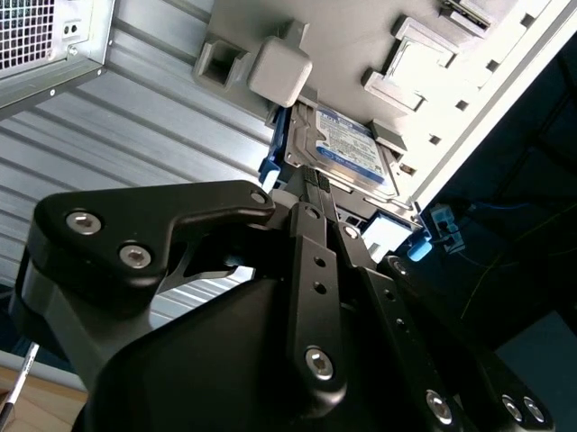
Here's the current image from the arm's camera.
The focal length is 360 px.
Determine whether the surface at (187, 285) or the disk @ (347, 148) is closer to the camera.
disk @ (347, 148)
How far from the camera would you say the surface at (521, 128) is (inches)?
45.0
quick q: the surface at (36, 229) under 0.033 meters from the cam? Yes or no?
No.
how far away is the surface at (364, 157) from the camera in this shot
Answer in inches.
10.6
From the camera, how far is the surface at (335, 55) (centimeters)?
31.2
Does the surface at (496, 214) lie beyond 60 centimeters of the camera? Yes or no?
Yes.
